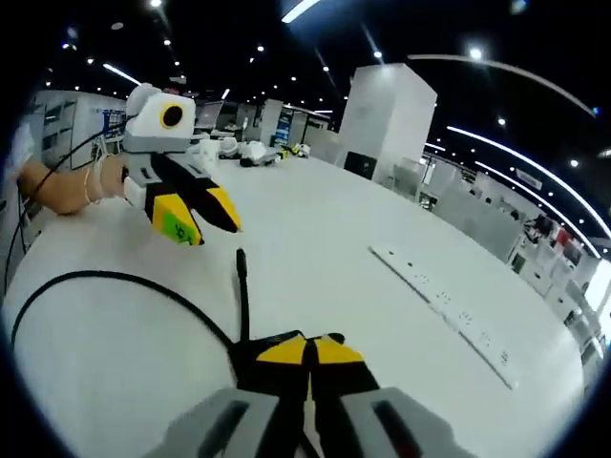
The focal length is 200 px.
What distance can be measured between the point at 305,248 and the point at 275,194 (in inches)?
8.48

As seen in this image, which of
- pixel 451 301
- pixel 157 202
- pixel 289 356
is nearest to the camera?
pixel 289 356

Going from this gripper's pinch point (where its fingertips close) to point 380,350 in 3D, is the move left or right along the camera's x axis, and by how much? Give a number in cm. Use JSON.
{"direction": "right", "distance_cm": 4.7}

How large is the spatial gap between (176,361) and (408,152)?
10.831 ft

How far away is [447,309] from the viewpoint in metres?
0.20

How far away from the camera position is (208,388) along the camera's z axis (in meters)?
0.09

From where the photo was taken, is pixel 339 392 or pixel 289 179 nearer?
pixel 339 392

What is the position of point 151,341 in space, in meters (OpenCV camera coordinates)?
(-0.109, 0.069, 0.095)

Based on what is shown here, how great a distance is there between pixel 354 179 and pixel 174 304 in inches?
36.45

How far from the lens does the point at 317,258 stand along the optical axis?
240 mm

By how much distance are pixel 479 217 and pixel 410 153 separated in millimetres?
2506

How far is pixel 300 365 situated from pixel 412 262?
0.27 metres

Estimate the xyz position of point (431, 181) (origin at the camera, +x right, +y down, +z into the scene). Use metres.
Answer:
(1.430, -0.699, 1.955)

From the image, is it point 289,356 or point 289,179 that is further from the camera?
point 289,179

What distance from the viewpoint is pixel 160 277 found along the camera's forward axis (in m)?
0.15

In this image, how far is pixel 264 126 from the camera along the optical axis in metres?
6.33

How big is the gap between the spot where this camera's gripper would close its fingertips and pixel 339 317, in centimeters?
4.2

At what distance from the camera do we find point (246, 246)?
228 millimetres

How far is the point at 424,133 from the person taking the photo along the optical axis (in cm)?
251.8

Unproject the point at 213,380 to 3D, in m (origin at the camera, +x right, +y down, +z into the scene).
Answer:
(-0.058, 0.084, 0.091)

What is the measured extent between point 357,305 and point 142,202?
0.699 feet

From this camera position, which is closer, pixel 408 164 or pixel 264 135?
pixel 408 164

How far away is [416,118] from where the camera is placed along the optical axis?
2307 mm

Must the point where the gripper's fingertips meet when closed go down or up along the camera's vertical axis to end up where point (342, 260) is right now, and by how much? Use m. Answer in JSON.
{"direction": "up", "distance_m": 0.031}

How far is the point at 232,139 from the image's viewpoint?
67.1cm

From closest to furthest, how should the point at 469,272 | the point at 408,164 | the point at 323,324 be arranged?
1. the point at 323,324
2. the point at 469,272
3. the point at 408,164

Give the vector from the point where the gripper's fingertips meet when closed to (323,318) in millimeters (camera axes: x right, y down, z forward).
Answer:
(1, 9, 33)
